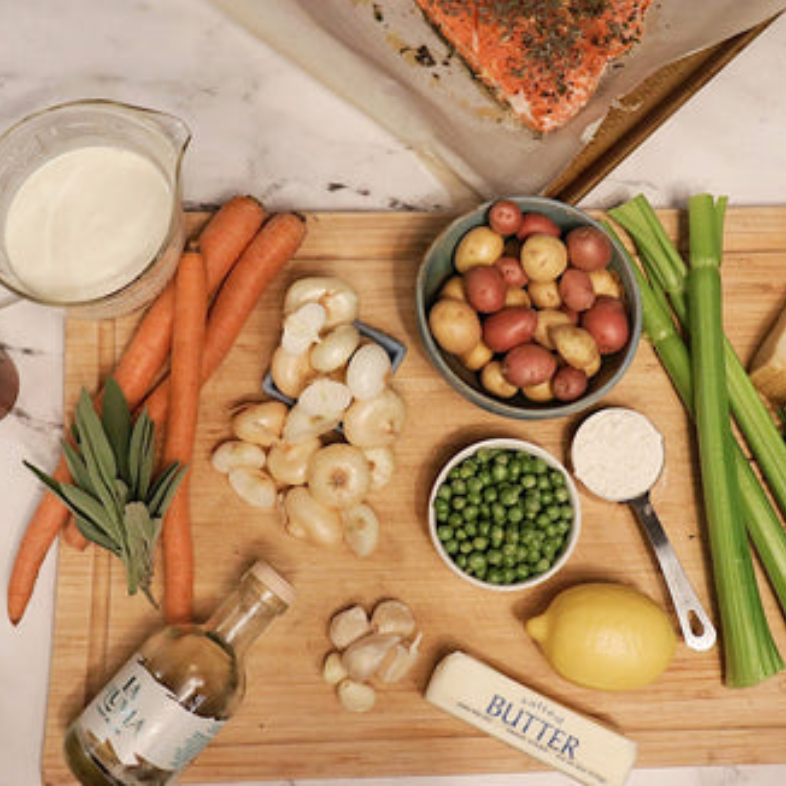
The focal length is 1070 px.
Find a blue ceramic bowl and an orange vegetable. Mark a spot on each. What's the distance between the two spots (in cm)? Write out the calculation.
Blue ceramic bowl: pixel (464, 374), depth ≈ 55.5 cm
Orange vegetable: pixel (133, 384), depth ≈ 57.8 cm
Gap in the image plane ≈ 17.9 cm
Depth gap = 57.8 - 55.5 = 2.3 cm
Distance = √(gap in the image plane² + depth gap²) = √(17.9² + 2.3²) = 18.0 cm
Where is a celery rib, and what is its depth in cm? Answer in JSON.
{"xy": [717, 471], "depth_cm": 57.0}
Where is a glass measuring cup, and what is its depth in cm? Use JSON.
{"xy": [95, 201], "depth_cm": 54.5}
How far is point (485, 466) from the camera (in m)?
0.566
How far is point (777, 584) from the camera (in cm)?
57.5
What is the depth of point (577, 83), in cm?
61.6
